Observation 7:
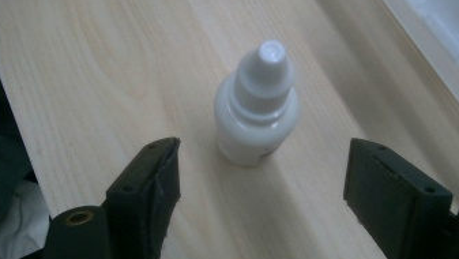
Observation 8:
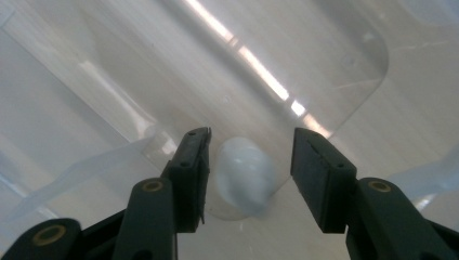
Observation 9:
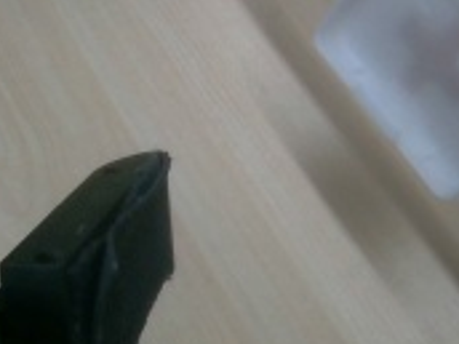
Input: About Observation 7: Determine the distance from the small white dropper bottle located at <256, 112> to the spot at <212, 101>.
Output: 61 mm
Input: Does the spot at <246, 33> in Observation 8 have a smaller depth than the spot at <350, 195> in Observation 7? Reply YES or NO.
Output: NO
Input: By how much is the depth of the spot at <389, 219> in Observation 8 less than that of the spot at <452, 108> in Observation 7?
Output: 104 mm
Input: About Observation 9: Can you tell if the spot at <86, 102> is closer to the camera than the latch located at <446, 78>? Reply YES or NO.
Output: NO
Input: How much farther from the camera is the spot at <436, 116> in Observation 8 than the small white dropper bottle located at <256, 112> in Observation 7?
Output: 70 mm
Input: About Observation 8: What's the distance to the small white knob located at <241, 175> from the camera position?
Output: 170 mm
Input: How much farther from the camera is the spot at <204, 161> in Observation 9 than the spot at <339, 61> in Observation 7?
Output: 63 mm
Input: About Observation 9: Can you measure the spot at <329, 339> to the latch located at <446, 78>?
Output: 101 mm
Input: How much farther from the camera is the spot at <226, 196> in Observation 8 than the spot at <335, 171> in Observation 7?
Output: 23 mm
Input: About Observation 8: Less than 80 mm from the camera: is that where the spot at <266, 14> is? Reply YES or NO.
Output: NO
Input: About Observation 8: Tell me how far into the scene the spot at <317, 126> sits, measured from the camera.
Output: 170 mm
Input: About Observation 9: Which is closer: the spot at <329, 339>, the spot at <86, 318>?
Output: the spot at <86, 318>
